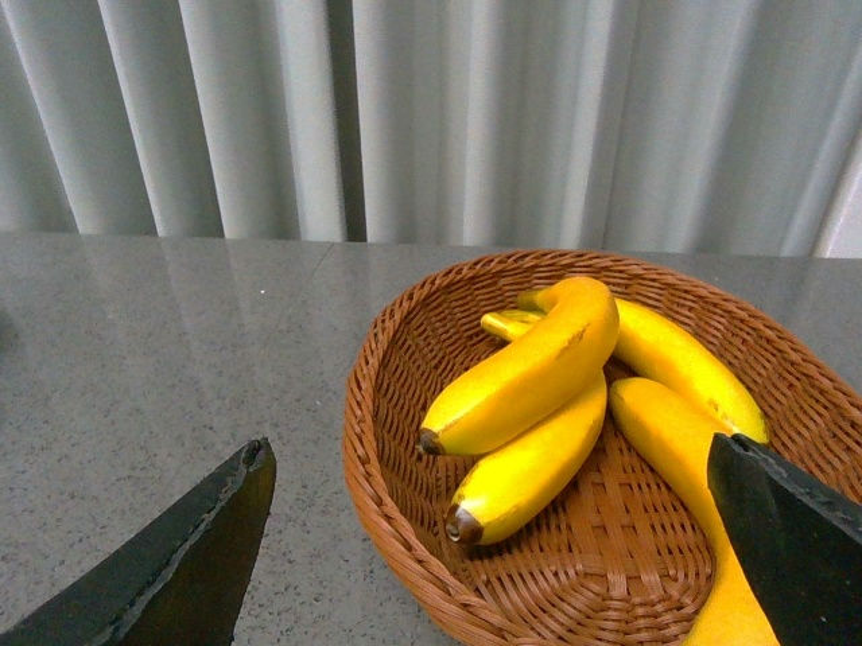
Give the 3D coordinates of the banana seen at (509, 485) relative to the camera origin, in m, with the axis convention x right, y down, z forward.
0.037, 0.074, 0.253

